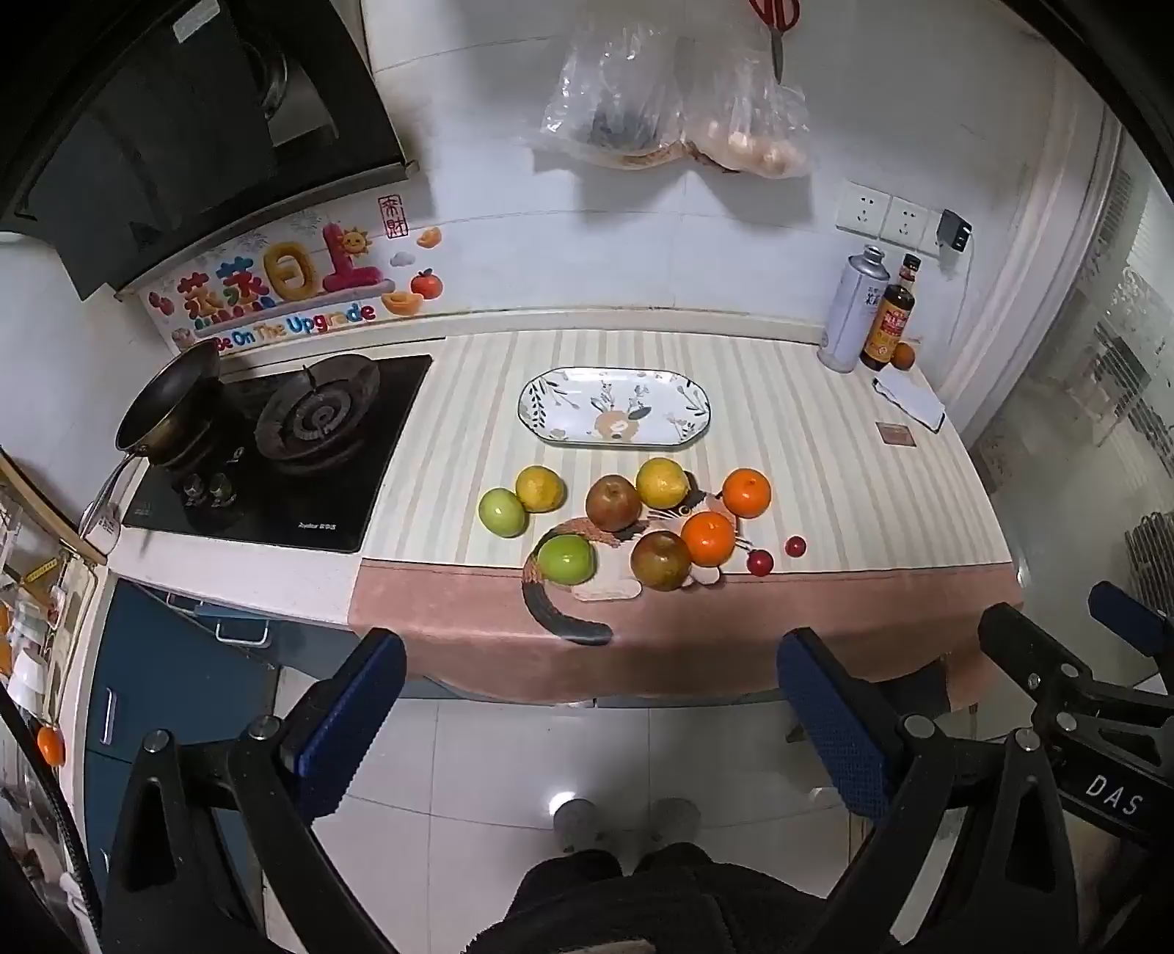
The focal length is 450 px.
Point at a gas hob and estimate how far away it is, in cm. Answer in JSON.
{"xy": [294, 434], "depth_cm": 63.8}
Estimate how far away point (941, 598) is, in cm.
47.0
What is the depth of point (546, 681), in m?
0.566
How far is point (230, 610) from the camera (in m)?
0.507
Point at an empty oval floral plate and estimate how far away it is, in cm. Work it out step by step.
Position in the image: (617, 408)
Opposite edges: (516, 404), (712, 411)
Size in the image = √((712 − 516)² + (411 − 404)²) = 196 px
Physical size ≈ 28.6 cm
Distance = focal length × physical size ÷ size in the image = 450 × 28.6 ÷ 196 = 65.7 cm
